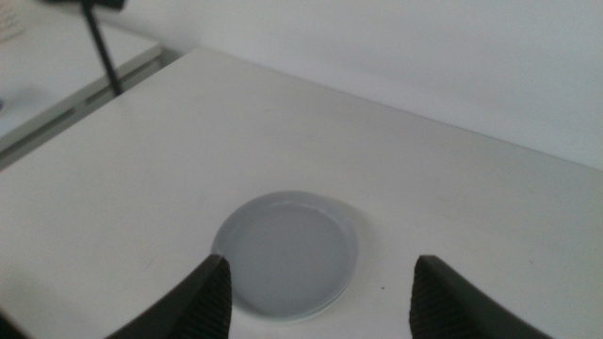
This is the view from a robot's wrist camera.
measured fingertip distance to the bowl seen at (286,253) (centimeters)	42.9
